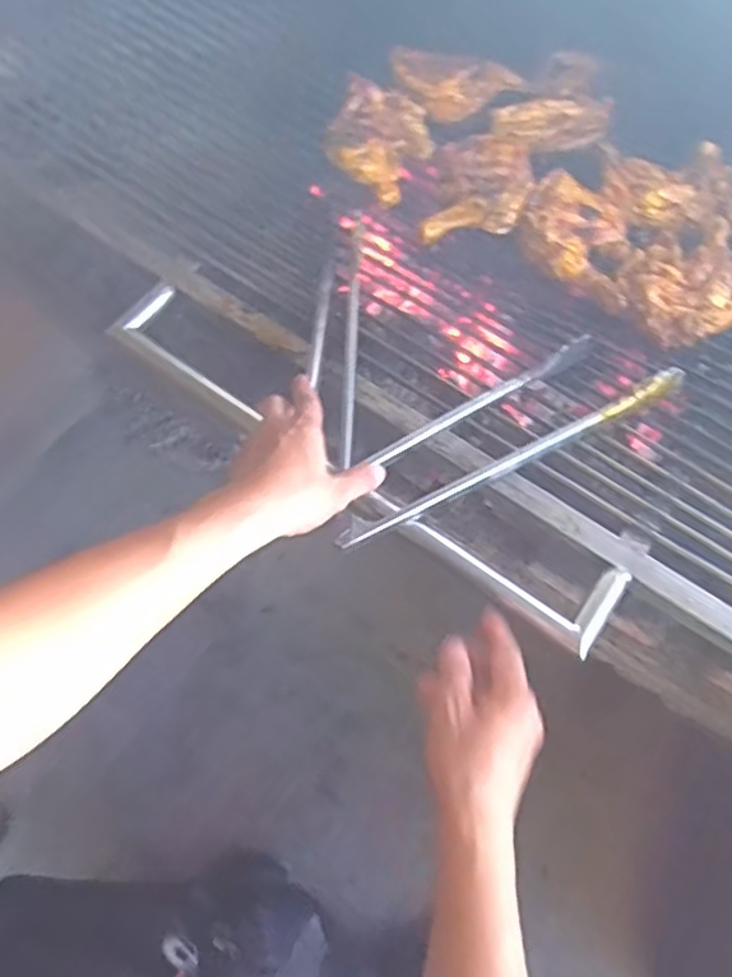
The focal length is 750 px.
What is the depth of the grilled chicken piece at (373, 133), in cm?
79.8
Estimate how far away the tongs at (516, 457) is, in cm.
64.1
